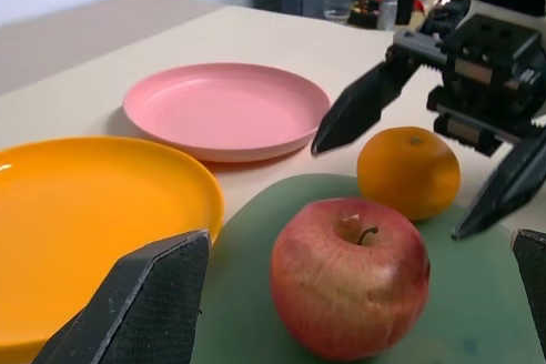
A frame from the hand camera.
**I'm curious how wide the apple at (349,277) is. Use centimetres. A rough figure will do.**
7 cm

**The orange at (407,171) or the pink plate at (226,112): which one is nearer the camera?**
The orange

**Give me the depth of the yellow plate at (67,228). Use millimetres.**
282 mm

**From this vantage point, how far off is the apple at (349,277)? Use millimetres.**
179 mm

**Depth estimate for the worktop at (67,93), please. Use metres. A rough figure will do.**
0.45 m

